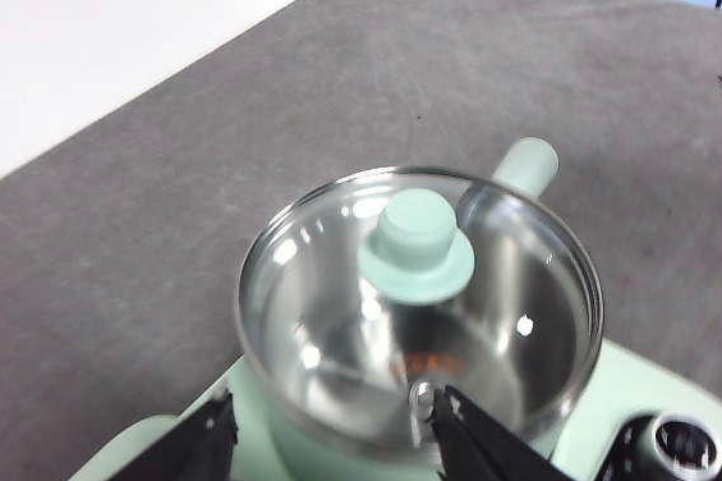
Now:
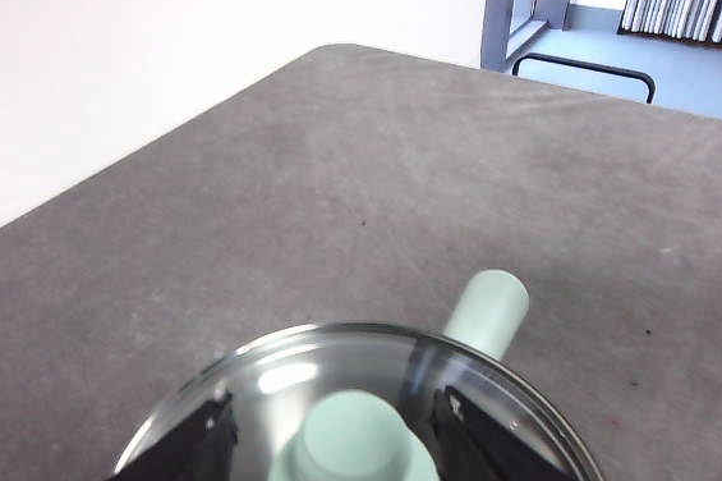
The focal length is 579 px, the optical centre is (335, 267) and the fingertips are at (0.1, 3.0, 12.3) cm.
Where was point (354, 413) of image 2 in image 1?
[421, 201]
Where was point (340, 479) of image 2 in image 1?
[410, 235]
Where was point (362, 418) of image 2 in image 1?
[426, 204]
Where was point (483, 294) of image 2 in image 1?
[521, 155]
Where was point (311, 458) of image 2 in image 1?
[391, 224]
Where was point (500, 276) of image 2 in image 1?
[536, 143]
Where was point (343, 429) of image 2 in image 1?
[413, 208]
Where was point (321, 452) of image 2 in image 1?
[398, 220]
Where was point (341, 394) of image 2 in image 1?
[412, 191]
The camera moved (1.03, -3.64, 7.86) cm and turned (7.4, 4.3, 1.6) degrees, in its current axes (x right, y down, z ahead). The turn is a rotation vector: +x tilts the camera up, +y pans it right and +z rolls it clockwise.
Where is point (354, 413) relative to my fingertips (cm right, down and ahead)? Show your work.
Same point in image 1: (421, 201)
Lens distortion: small
With the camera's turn undone = (421, 201) rotated by (-7.4, -4.3, -1.6) degrees = (376, 275)
Shift in y = 275 - 413 = -138 px
Pixels from centre = 275 - 267 = 8 px
Depth = (focal length × move down - pixels from centre × move ahead) / shift = (579 × (-3.64) - 8 × 7.86) / (-138) = (-2107.56 - 62.88) / (-138) = -2170.44 / (-138) = 15.7 cm
Right of the camera = (x - centre x) × depth / focal length = (354 - 335) × 15.7 / 579 = 0.5 cm
Down from the camera = (y - centre y) × depth / focal length = (413 - 267) × 15.7 / 579 = 4.0 cm
From the fingertips = (right, down, depth) - fingertips = (0.5, 4.0, 15.7) - (0.1, 3.0, 12.3) = (0.4, 1.0, 3.4) cm
Between the fingers? no
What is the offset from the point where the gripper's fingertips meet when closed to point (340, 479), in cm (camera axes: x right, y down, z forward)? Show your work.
Same point in image 1: (410, 235)
Lens distortion: small
With the camera's turn undone = (410, 235) rotated by (-7.4, -4.3, -1.6) degrees = (366, 308)
Shift in y = 308 - 479 = -171 px
Pixels from centre = 308 - 267 = 41 px
Depth = (focal length × move down - pixels from centre × move ahead) / shift = (579 × (-3.64) - 41 × 7.86) / (-171) = (-2107.56 - 322.26) / (-171) = -2429.82 / (-171) = 14.2 cm
Right of the camera = (x - centre x) × depth / focal length = (340 - 335) × 14.2 / 579 = 0.1 cm
Down from the camera = (y - centre y) × depth / focal length = (479 - 267) × 14.2 / 579 = 5.2 cm
From the fingertips = (right, down, depth) - fingertips = (0.1, 5.2, 14.2) - (0.1, 3.0, 12.3) = (0.0, 2.2, 1.9) cm
Between the fingers? no
